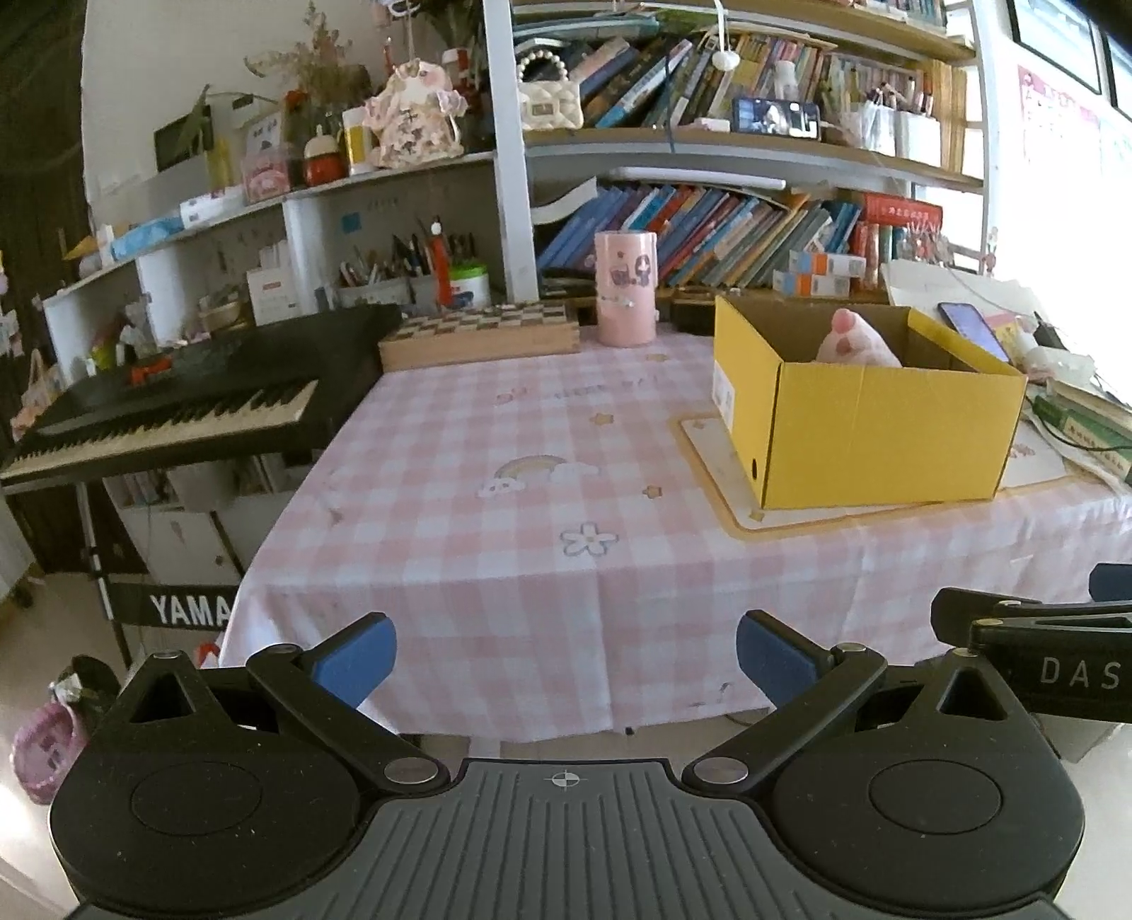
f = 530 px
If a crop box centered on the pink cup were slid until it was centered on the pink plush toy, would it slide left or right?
right

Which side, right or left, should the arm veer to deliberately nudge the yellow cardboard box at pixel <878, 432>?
right

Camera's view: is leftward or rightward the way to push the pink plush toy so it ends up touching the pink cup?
leftward

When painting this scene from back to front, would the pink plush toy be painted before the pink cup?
no

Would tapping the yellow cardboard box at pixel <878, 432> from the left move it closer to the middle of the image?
no

